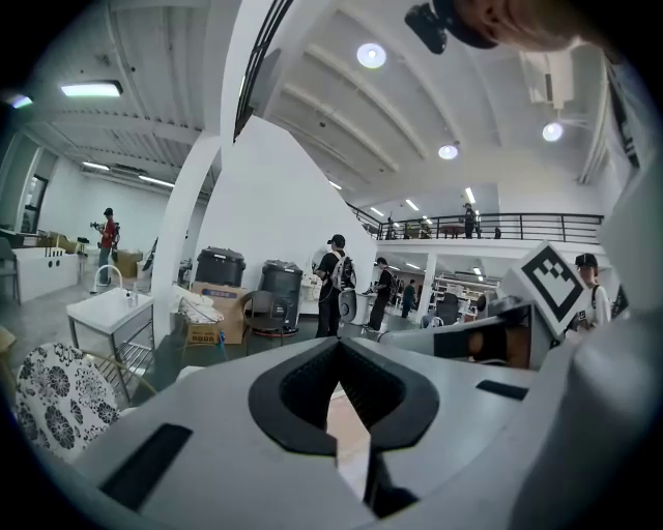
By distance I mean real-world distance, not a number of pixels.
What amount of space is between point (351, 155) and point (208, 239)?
600.3cm

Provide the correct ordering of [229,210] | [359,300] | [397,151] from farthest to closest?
1. [397,151]
2. [359,300]
3. [229,210]

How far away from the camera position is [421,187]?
540.9 centimetres

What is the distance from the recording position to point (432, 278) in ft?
13.604

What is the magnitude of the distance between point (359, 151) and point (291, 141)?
3900 millimetres

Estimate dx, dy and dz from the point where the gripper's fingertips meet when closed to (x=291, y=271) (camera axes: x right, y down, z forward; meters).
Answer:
(-0.550, 0.058, 1.879)

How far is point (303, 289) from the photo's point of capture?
9.033ft

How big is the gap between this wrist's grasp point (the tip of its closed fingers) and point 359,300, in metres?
3.340

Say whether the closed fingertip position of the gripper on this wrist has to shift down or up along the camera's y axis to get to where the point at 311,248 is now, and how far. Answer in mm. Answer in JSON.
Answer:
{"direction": "up", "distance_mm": 323}

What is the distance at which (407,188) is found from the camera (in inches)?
230.08

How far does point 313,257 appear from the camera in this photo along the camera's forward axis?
2955 mm

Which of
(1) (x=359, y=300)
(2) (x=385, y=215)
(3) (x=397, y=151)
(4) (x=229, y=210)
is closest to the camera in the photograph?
(4) (x=229, y=210)

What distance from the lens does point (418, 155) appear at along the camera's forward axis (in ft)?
15.714

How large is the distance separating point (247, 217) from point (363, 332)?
294.7 centimetres

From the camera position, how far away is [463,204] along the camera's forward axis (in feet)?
18.417

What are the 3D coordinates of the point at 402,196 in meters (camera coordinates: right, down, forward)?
(2.962, -2.883, 6.086)

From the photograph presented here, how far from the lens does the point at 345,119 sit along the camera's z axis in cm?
403.5

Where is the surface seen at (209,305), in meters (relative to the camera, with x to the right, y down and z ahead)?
(-1.049, 0.364, 1.101)

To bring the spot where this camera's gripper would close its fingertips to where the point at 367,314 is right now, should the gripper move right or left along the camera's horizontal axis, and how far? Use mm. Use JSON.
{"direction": "right", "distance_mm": 767}

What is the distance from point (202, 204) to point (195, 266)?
2.742 metres

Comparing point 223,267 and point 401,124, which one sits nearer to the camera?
point 223,267

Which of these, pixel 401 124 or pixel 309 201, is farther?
pixel 401 124

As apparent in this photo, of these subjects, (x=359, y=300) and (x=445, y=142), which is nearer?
(x=359, y=300)

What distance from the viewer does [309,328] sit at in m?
2.478

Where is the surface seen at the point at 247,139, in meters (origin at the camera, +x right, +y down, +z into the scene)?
(-1.453, -2.095, 2.023)

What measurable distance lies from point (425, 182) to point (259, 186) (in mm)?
5966

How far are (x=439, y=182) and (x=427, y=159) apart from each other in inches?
41.21
